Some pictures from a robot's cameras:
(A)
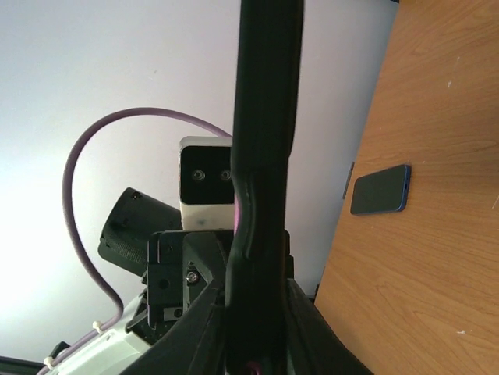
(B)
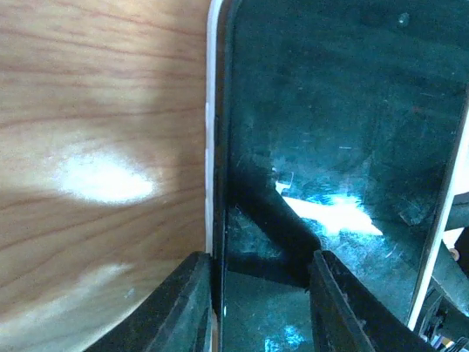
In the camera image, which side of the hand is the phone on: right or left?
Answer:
Right
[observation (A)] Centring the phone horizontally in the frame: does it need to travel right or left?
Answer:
Left
